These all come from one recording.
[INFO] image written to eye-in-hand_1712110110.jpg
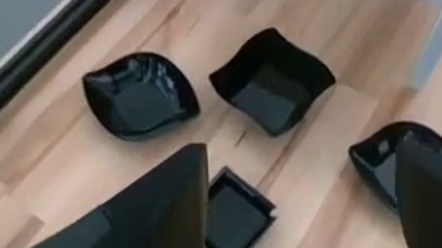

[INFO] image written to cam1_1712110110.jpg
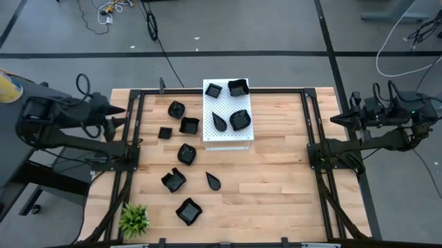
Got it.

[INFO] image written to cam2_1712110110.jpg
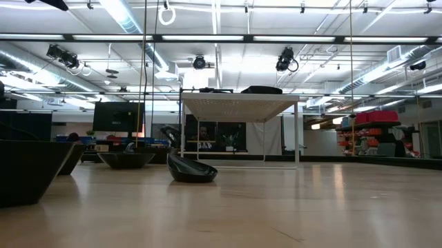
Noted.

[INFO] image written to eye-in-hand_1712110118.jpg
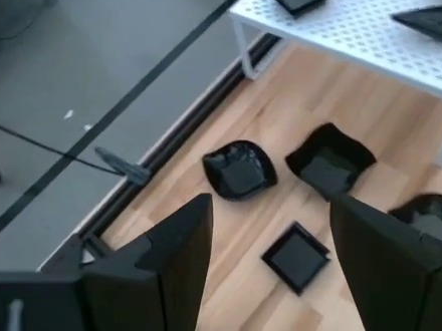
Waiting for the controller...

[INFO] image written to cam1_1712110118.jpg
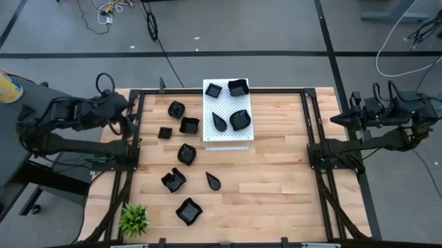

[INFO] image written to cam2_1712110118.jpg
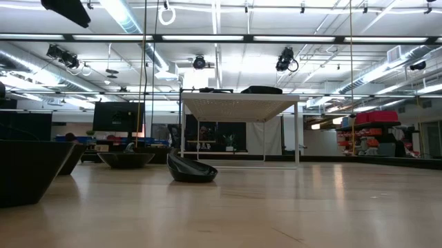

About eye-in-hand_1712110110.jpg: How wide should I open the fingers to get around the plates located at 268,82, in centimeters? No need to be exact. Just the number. 8
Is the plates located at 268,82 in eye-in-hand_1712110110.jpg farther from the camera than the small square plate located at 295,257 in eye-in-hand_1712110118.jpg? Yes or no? yes
